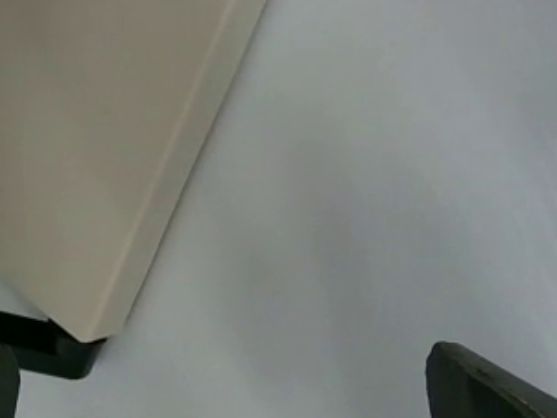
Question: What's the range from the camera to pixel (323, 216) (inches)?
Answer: Estimated at 10.4 in.

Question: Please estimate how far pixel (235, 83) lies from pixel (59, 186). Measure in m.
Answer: It comes to 0.079 m.

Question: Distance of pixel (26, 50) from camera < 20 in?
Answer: yes

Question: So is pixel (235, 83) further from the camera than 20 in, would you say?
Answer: no

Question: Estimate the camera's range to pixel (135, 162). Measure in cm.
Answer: It's about 26.4 cm away.

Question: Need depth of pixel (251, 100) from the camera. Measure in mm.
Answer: I'd say 270 mm.

